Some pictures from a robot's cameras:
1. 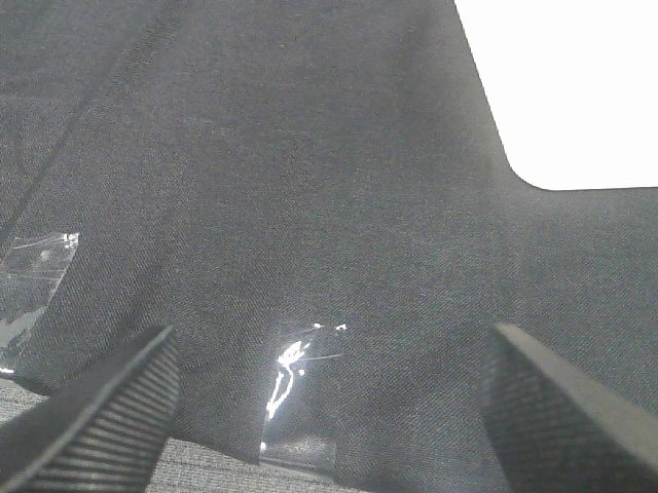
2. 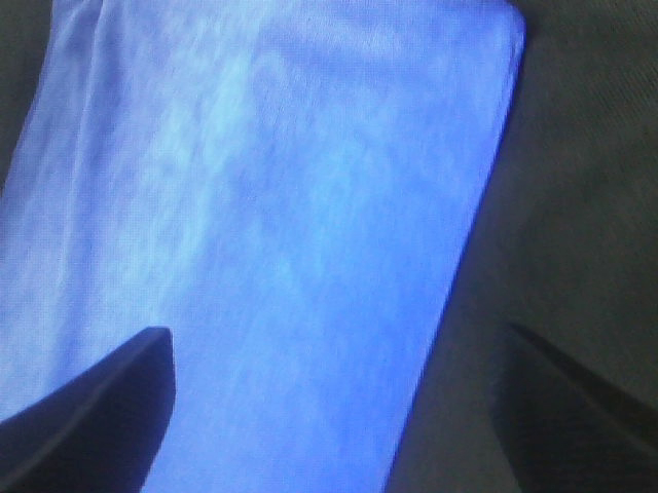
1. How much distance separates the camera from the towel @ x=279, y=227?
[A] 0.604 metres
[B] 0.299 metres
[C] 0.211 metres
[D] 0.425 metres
B
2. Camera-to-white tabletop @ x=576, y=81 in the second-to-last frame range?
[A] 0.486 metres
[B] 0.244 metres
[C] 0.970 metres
A
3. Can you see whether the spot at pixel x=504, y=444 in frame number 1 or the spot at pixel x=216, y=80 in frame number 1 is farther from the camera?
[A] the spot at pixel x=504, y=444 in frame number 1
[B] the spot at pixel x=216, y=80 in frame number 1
B
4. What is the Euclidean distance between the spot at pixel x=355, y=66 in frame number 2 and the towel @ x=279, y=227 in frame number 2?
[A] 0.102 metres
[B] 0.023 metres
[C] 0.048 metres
A
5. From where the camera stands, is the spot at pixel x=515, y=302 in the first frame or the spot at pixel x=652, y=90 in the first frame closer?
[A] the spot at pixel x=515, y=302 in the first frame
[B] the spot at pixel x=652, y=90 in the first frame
A
